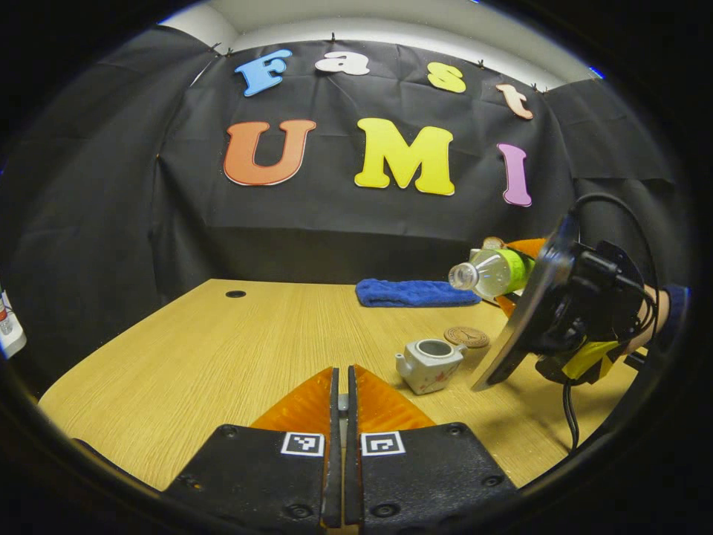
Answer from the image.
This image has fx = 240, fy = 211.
**Would the spot at (186, 249) be more than 30 cm from the camera in this shot? Return a boolean.**
True

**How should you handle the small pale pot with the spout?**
Grip it gently and keep it upright

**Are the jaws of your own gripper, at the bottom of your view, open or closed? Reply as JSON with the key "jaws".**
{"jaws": "closed"}

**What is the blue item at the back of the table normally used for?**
Wiping or drying things

**Report the point-to-point distance between the fuzzy blue cloth @ (414, 293) and the spot at (186, 249). Answer in cm. No need to be exact. Use a full sentence.**
The straight-line distance between the fuzzy blue cloth @ (414, 293) and the spot at (186, 249) is 71 cm.

**what depth is the fuzzy blue cloth @ (414, 293) at
Answer in cm. No need to be exact. Use a full sentence.**
The depth of the fuzzy blue cloth @ (414, 293) is 58 cm.

**Distance from camera to the spot at (212, 234) minus distance to the spot at (223, 383): what is it? Answer in cm. No need to be exact. Use a full sentence.**
Depth-wise, the spot at (212, 234) exceeds the spot at (223, 383) by 42 cm.

